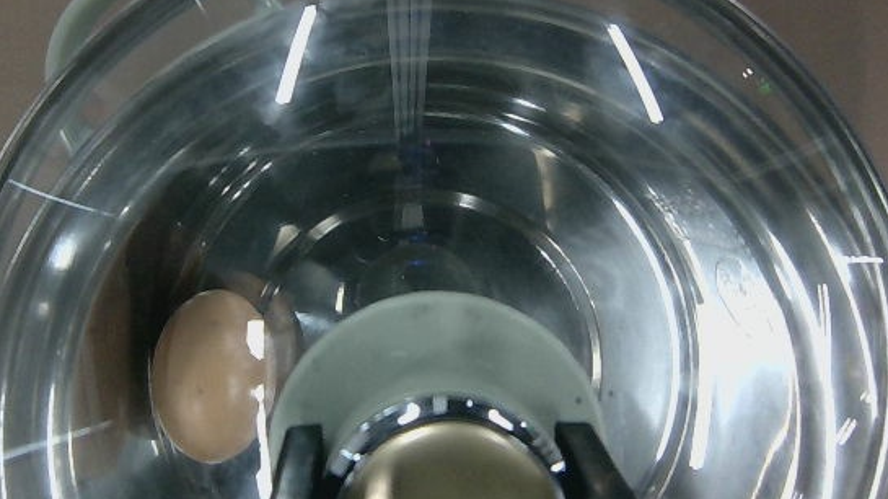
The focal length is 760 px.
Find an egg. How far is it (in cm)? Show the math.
Location: (209, 364)
Opposite edges: (209, 291), (209, 462)
Size in pixels = 462 - 291 = 171 px
Real size ≈ 5.8 cm
Distance = focal length · real size / size in pixels = 760 · 5.8 / 171 = 25.8 cm
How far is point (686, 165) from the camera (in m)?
0.218
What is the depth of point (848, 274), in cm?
19.2
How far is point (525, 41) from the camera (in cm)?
21.2
